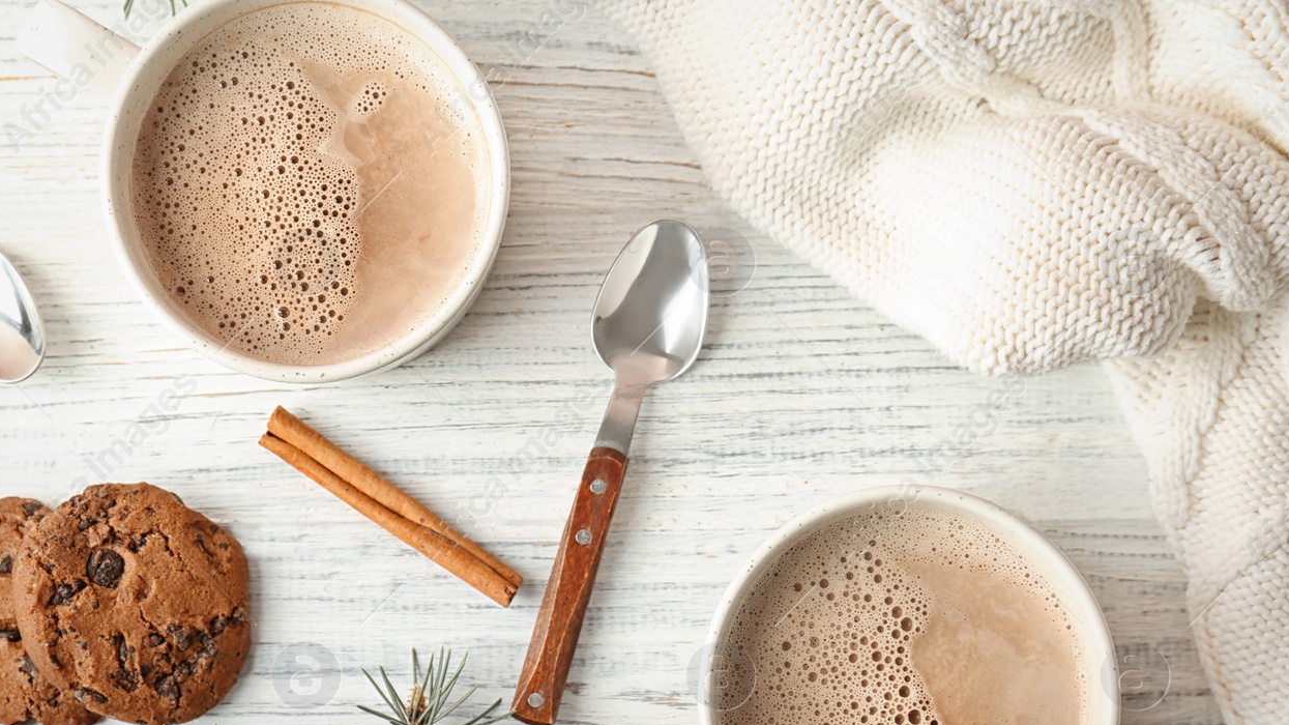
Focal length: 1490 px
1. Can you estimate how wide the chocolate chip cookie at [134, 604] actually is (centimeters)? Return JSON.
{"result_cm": 6.8}
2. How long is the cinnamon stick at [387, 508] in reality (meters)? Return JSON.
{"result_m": 0.084}
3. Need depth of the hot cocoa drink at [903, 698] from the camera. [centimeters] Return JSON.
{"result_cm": 38.2}
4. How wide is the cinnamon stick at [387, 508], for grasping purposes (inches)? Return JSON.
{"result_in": 0.4}
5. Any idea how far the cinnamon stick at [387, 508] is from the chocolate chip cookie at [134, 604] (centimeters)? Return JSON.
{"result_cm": 7.3}
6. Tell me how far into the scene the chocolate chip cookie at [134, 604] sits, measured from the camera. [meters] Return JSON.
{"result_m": 0.404}
